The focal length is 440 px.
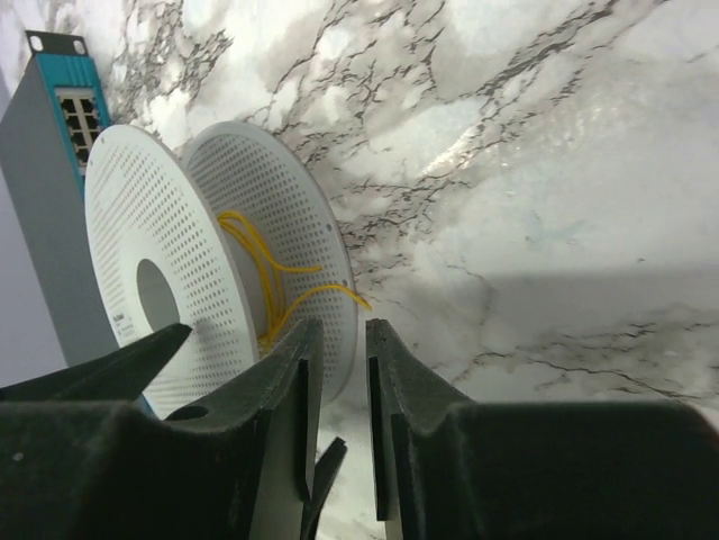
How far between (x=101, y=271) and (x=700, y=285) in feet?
1.091

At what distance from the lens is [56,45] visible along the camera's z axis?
0.369 metres

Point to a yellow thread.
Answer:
(264, 281)

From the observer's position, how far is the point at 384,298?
221 mm

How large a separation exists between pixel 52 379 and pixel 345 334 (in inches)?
5.36

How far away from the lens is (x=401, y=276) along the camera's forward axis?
21.0cm

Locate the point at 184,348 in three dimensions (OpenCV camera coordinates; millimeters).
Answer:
(-97, 41, 240)

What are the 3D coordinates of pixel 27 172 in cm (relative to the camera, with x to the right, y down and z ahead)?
(-36.7, -10.9, 47.8)

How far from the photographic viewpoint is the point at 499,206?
6.58 inches

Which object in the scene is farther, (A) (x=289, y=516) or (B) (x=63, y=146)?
(B) (x=63, y=146)

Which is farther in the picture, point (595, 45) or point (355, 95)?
point (355, 95)

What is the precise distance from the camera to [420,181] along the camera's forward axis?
188mm

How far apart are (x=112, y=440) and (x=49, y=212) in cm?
52.5

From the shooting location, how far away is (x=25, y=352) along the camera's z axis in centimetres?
64.9

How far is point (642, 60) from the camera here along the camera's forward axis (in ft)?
0.412

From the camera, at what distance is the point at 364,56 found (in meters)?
0.191

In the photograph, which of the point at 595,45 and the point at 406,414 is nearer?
the point at 406,414

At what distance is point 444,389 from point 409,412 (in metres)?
0.016
